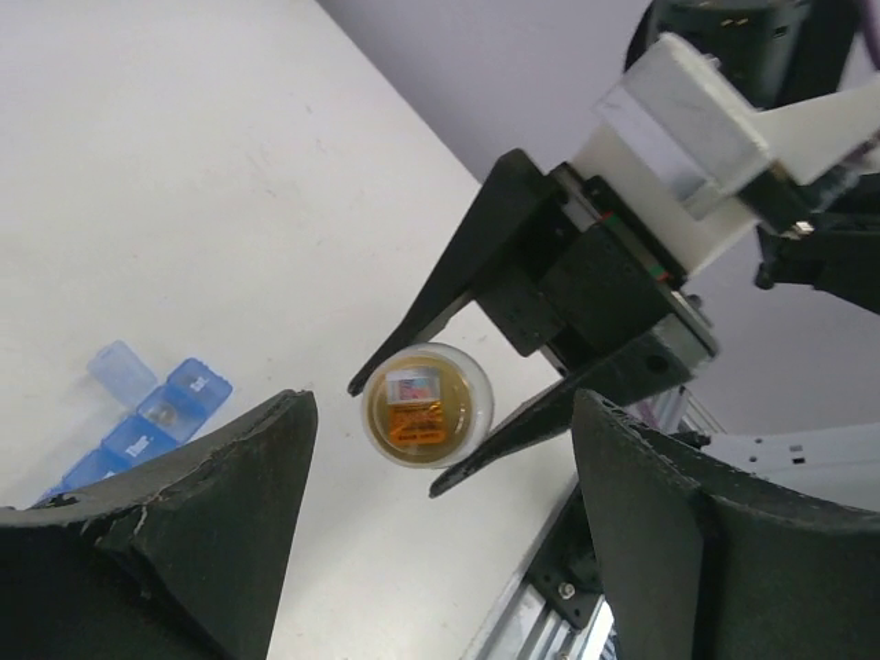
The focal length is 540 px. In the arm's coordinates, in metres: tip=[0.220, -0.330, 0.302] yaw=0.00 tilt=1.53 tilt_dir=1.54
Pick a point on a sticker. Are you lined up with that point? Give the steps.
Sticker: pixel (417, 425)
Spot straight below the gripper: (373, 456)
Offset right in the image ≈ 0.010 m
Offset up in the image ≈ 0.009 m
Image right, in the arm's axes = (cos(yaw), sin(yaw)) = (cos(0.00), sin(0.00)) = (1.000, 0.000)
Image up, in the arm's axes = (-sin(yaw), cos(yaw)) = (0.000, 1.000)
Move = offset right × image right + offset up × image up = 0.010 × (1.000, 0.000) + 0.009 × (0.000, 1.000) = (0.010, 0.009) m
Goal = tip + move = (0.220, -0.330) + (0.010, 0.009) = (0.230, -0.321) m
Distance to move = √(0.010² + 0.009²) = 0.013 m
Lined up (within 0.02 m)? 0.013 < 0.02, so yes
